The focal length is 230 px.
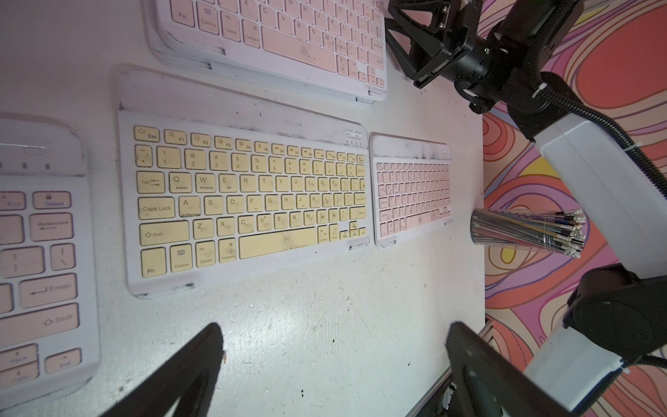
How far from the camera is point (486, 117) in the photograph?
2.170 feet

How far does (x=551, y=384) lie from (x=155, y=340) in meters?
0.465

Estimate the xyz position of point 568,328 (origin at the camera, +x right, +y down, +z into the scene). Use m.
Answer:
(0.297, 0.146, 0.295)

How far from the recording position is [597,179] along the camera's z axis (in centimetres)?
27.0

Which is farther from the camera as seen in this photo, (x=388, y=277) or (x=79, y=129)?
(x=388, y=277)

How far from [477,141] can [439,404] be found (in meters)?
0.549

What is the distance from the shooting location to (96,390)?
5.87 inches

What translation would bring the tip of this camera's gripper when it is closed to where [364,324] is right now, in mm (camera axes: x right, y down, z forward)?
(41, 100, 220)

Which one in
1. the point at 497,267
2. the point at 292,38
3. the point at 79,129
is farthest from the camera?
the point at 497,267

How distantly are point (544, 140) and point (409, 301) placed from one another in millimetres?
283

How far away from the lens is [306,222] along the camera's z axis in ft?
0.817

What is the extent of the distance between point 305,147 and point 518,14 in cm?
29.7

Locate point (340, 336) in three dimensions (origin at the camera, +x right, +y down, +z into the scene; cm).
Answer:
(0.8, 15.1, 28.7)

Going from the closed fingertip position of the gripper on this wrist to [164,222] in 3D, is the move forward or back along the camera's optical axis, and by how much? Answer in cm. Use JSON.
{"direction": "forward", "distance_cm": 7.5}

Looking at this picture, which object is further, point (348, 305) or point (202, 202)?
point (348, 305)

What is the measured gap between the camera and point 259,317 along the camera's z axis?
220 mm

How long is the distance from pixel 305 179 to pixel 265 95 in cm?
8.6

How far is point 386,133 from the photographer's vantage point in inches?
13.63

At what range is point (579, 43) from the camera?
52.1cm

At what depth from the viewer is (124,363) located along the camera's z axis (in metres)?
0.158

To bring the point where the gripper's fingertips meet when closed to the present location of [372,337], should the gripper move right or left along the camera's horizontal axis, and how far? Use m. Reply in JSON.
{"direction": "right", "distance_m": 0.053}

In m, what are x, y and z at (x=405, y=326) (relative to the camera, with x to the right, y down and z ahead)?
(0.117, 0.185, 0.380)

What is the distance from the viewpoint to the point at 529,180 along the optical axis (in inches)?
23.33

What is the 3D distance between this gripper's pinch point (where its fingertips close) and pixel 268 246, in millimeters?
141

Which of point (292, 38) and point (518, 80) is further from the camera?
point (518, 80)

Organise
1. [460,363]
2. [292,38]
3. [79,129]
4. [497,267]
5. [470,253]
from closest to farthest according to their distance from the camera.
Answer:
1. [460,363]
2. [79,129]
3. [292,38]
4. [470,253]
5. [497,267]

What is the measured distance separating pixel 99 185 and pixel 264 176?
11.1 cm
